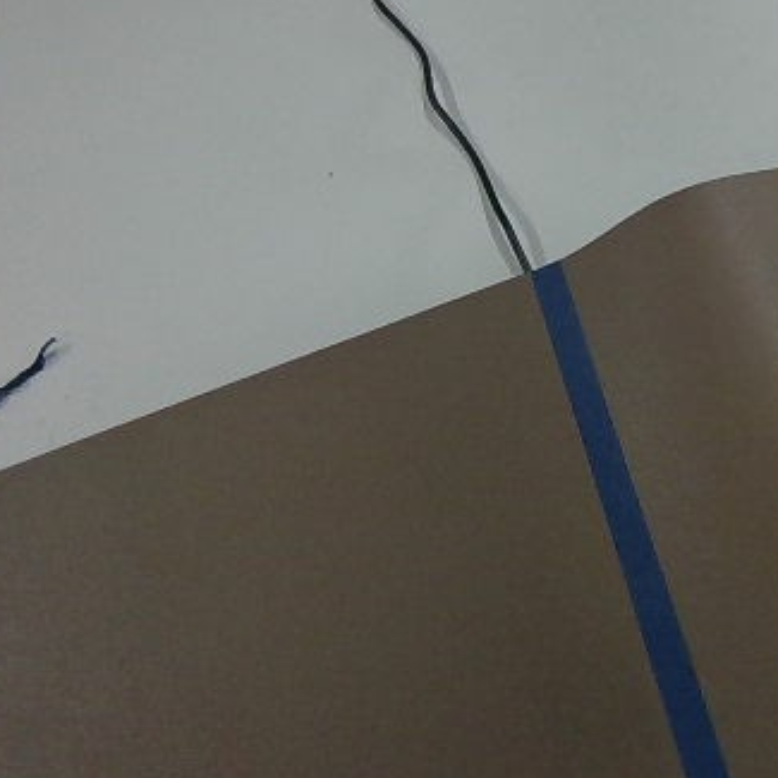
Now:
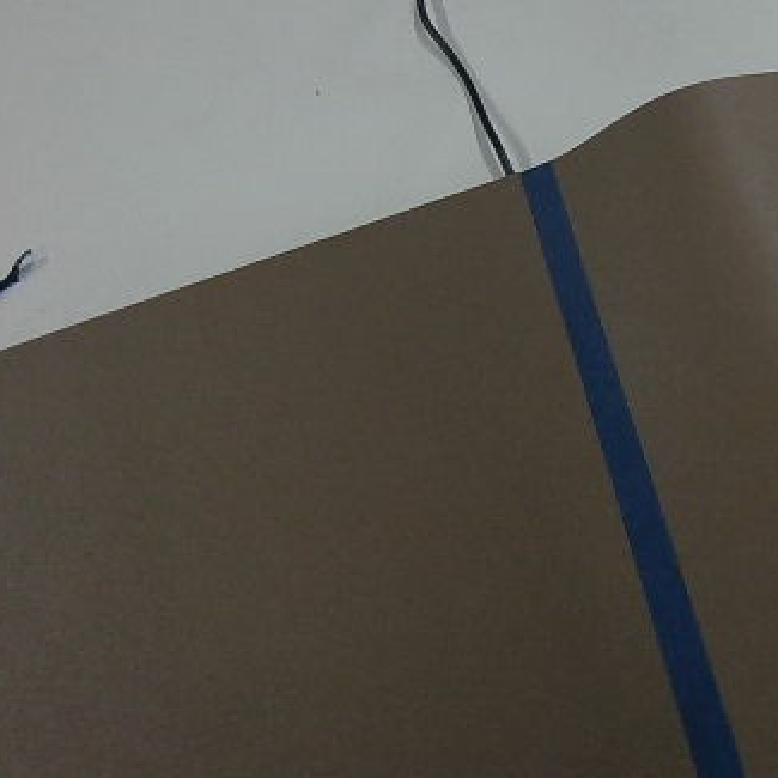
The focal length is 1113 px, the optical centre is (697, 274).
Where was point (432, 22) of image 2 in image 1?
[440, 102]
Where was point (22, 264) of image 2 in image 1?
[47, 352]
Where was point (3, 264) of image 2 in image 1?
[27, 357]
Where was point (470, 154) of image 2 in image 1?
[482, 237]
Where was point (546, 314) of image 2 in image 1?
[559, 415]
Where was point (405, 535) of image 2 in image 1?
[428, 638]
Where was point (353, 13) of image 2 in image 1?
[363, 94]
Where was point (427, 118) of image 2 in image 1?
[437, 198]
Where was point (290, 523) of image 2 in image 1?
[317, 627]
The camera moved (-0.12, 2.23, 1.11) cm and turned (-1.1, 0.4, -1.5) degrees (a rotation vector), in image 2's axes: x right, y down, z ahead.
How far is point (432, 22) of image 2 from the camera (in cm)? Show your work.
In image 1: (440, 102)
Lens distortion: small
With the camera's turn undone = (440, 102) rotated by (1.1, -0.4, 1.5) degrees = (436, 73)
Shift in y = 73 - 22 = 51 px
Pixels from centre = 73 - 274 = -201 px
Depth = (focal length · move down - pixels from centre · move ahead) / shift = (1113 · 2.23 - (-201) · 1.11) / 51 = (2481.99 - (-223.11)) / 51 = 2705.1 / 51 = 53.0 cm
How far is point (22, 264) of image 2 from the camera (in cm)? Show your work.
In image 1: (47, 352)
Lens distortion: small
With the camera's turn undone = (47, 352) rotated by (1.1, -0.4, 1.5) degrees = (36, 314)
Shift in y = 314 - 264 = 50 px
Pixels from centre = 314 - 274 = 40 px
Depth = (focal length · move down - pixels from centre · move ahead) / shift = (1113 · 2.23 - 40 · 1.11) / 50 = (2481.99 - 44.4) / 50 = 2437.59 / 50 = 48.8 cm
